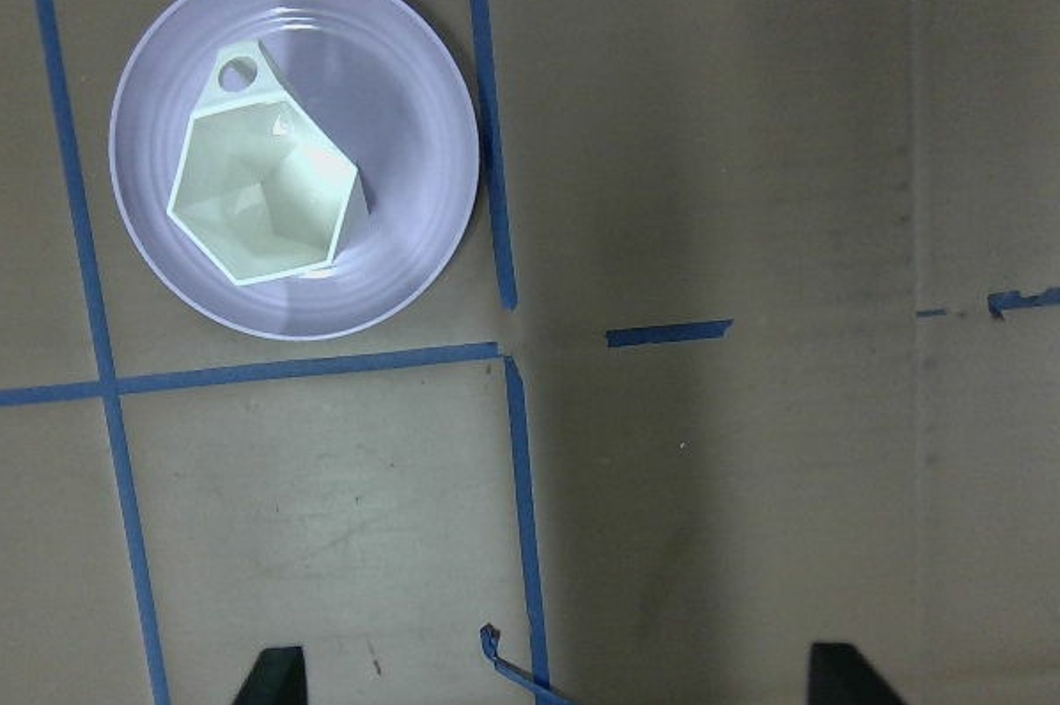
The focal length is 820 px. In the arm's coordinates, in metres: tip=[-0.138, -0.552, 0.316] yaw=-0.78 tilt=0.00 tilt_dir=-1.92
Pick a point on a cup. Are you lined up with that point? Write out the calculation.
Cup: pixel (263, 197)
Where the gripper would land: (521, 391)
Error right in the image ~ -0.144 m
Error up in the image ~ 0.114 m
Image right, in the arm's axes = (cos(yaw), sin(yaw)) = (cos(-0.78), sin(-0.78)) = (0.711, -0.703)
Image up, in the arm's axes = (-sin(yaw), cos(yaw)) = (0.703, 0.711)
Move = error right * image right + error up * image up = -0.144 * (0.711, -0.703) + 0.114 * (0.703, 0.711) = (-0.022, 0.182) m
Target = tip + move = (-0.138, -0.552) + (-0.022, 0.182) = (-0.160, -0.370) m
Distance to move = sqrt((-0.022)**2 + 0.182**2) = 0.183 m
Lined up (within 0.02 m)? 0.183 >= 0.02, so no
